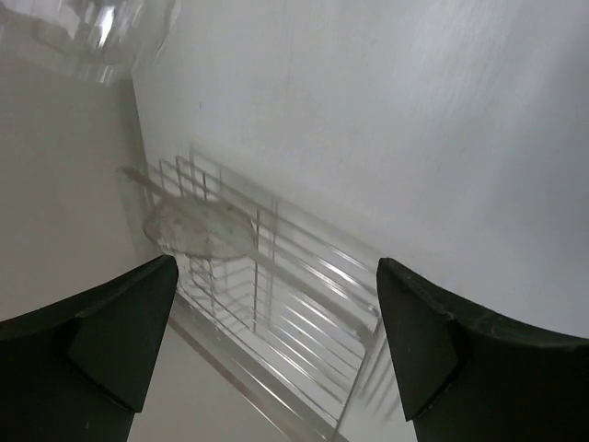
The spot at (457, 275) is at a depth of 34.5 cm.
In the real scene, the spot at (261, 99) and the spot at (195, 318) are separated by 62.0 cm, point to point.
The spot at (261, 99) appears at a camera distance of 40.8 cm.
